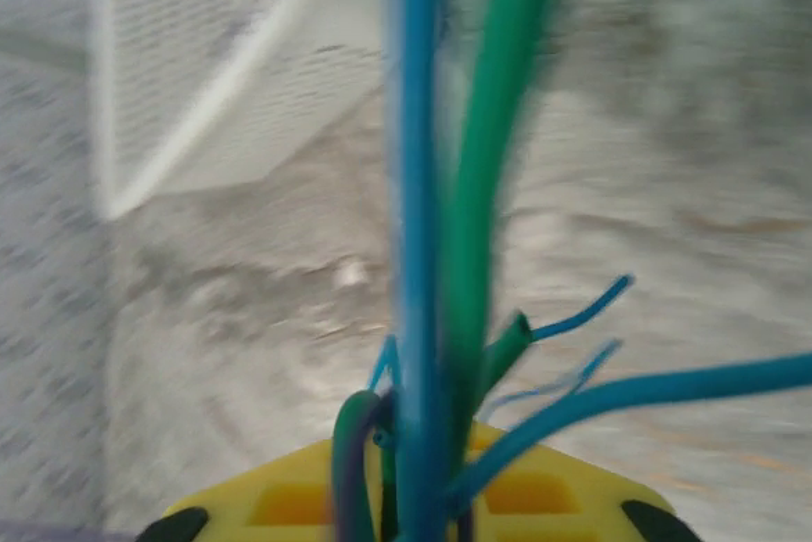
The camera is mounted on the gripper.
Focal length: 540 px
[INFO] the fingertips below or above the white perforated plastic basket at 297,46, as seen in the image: Below.
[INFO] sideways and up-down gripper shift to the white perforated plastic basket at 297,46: 47 millimetres left and 49 millimetres up.
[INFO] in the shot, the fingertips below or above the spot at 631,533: Above.
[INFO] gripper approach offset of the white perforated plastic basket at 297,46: 170 millimetres.
